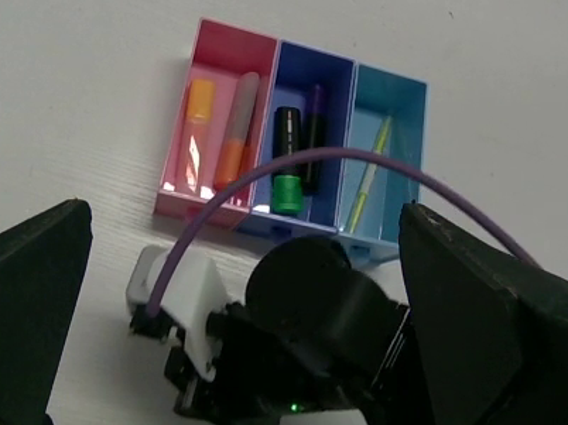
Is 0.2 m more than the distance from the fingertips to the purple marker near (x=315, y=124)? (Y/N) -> N
